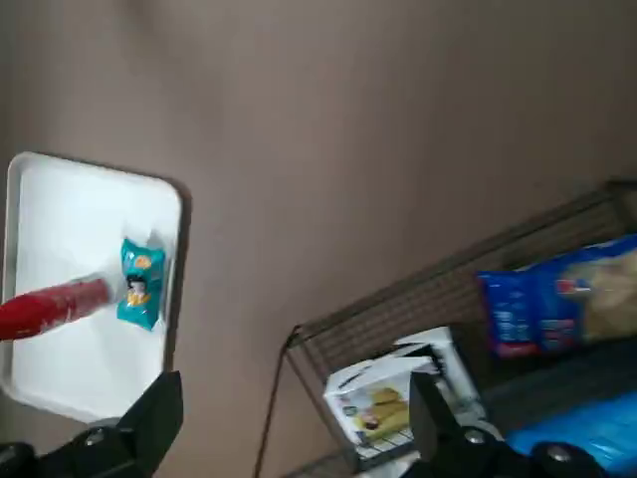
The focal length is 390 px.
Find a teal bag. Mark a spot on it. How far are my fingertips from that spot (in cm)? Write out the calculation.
Where the fingertips would meet: at (298, 375), depth ≈ 15.6 cm
Teal bag: at (142, 263), depth ≈ 48.6 cm
Forward = object depth − fingertip depth = 48.6 − 15.6 = 33.0 cm
Right of the fingertips ≈ -21.5 cm
Down from the fingertips ≈ -2.6 cm
Straight-line distance = √(forward² + right² + down²) = √(33.0² + (-21.5)² + (-2.6)²) = 39.5 cm
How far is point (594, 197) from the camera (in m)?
0.408
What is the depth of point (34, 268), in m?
0.564
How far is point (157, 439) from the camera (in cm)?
11.8
